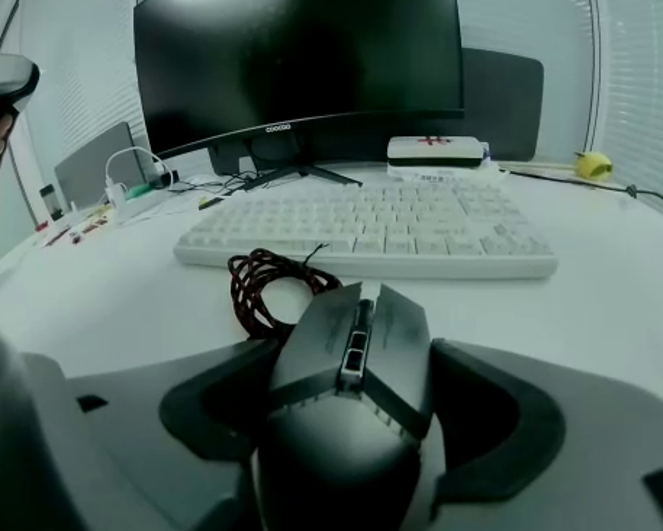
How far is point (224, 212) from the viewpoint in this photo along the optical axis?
9.93 inches

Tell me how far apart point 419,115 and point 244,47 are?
0.314 metres

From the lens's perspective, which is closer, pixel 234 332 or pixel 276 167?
pixel 234 332

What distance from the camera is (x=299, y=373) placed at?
3.43 inches

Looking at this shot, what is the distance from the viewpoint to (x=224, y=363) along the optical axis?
0.079 metres

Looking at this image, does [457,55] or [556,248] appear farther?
[457,55]

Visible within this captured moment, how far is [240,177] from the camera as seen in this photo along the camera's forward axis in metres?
0.491

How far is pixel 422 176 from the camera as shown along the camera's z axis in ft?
1.024

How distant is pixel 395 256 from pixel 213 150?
546mm

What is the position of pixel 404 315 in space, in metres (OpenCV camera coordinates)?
(0.037, 0.026, 0.108)

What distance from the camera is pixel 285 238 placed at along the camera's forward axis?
7.35 inches

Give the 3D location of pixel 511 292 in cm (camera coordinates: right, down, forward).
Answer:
(13.1, 2.4, 13.3)

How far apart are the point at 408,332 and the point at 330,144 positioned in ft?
1.445

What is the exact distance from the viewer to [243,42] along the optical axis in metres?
0.242

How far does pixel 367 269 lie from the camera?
0.165 m

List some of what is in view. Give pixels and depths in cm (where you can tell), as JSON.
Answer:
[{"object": "monitor", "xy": [298, 28]}, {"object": "computer mouse", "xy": [346, 440], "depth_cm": 7.0}, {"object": "close-up mouse", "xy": [346, 411], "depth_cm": 7.8}, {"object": "keyboard", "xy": [377, 231], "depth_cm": 17.6}]

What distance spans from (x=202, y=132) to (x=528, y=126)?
2.258ft

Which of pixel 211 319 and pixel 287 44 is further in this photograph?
pixel 287 44
